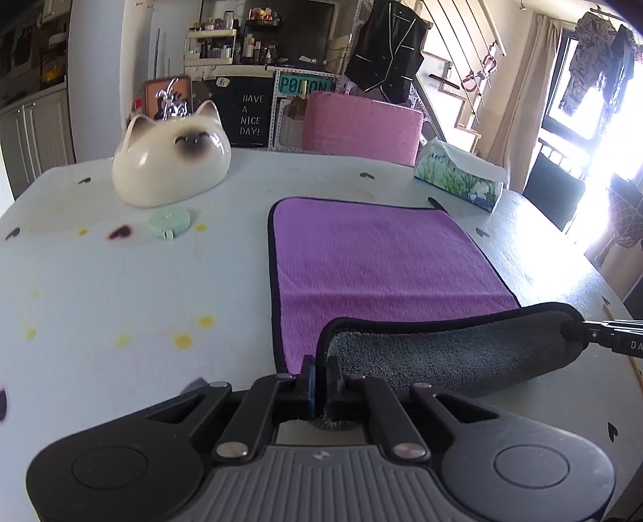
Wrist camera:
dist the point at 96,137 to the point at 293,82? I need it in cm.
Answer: 137.8 cm.
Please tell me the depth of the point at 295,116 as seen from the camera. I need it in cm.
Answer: 166.2 cm.
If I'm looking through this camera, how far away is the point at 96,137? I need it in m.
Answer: 1.397 m.
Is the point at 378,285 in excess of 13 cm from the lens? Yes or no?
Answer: Yes.
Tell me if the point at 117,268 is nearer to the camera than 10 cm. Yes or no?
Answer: No.
